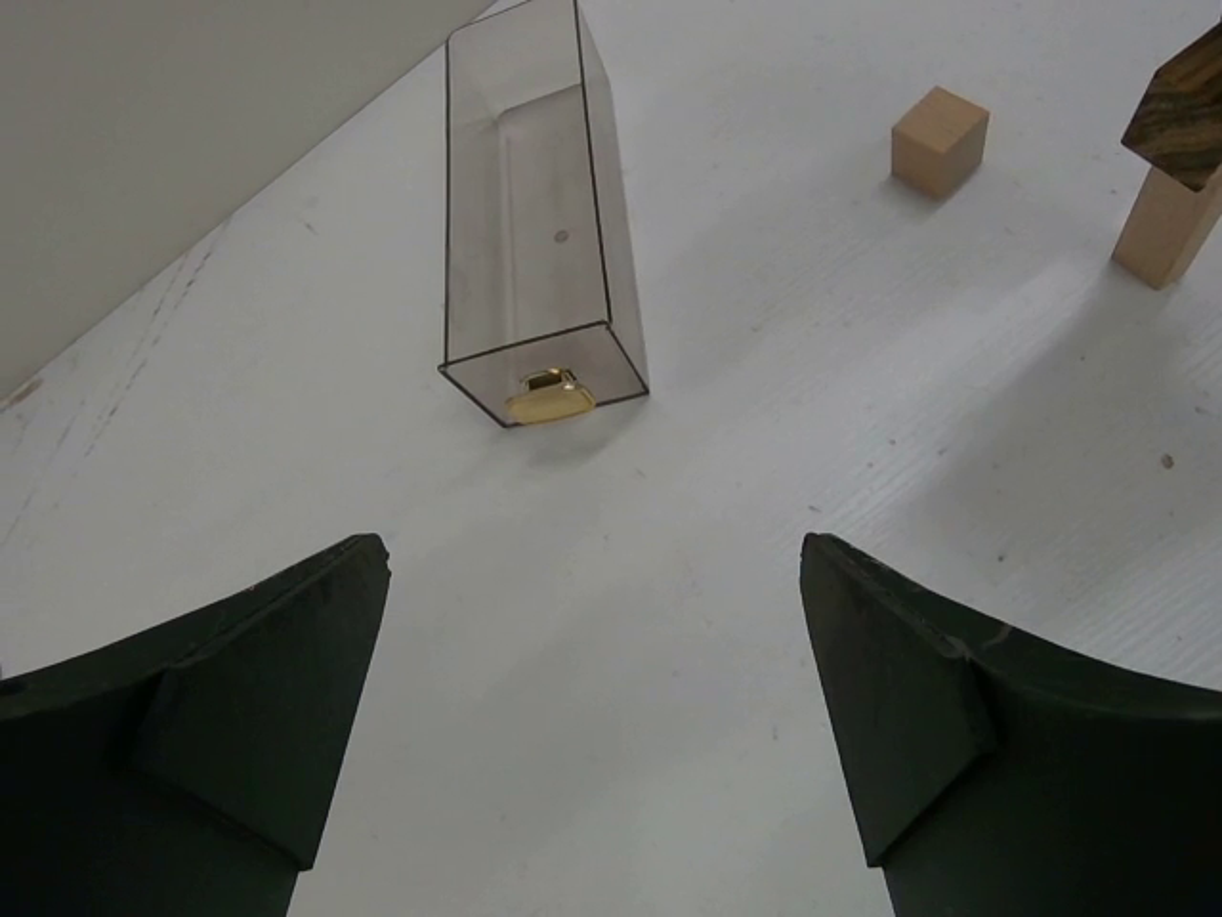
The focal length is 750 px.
Q: At which pixel can you see the dark block, and how far away, in inches?
A: 1184,102, 9 inches
Q: Find an upright tan block and give the pixel.
A: 1163,226
Q: Jaw opening for the brass latch, in inches? A rough figure will do. Leave out the unit.
A: 1
